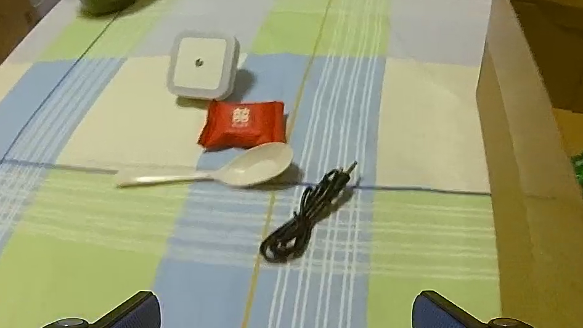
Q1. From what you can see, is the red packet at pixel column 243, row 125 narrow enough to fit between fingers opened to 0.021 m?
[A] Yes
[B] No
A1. [B]

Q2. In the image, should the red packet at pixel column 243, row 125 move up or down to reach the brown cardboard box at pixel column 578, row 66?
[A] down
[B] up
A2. [B]

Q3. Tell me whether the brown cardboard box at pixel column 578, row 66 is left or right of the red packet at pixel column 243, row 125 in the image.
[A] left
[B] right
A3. [B]

